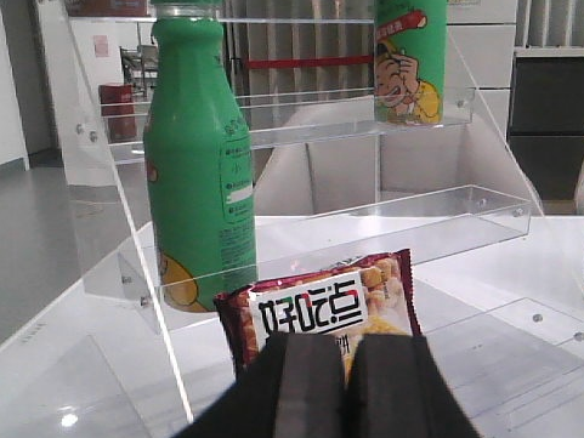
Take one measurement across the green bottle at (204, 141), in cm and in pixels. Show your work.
Physical size ≈ 6.3 cm
Edges: (145, 146), (250, 138)
Size in the image = sqrt((250 - 145)^2 + (146 - 138)^2) = 105 px
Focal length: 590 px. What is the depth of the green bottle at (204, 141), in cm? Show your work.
Depth = focal length * physical size / size in the image = 590 * 6.3 / 105 = 35.4 cm
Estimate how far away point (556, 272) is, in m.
0.714
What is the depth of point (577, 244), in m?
0.805
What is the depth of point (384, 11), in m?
0.515
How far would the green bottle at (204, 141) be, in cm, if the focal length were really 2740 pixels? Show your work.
Depth = focal length * physical size / size in the image = 2740 * 6.3 / 105 = 164.4 cm
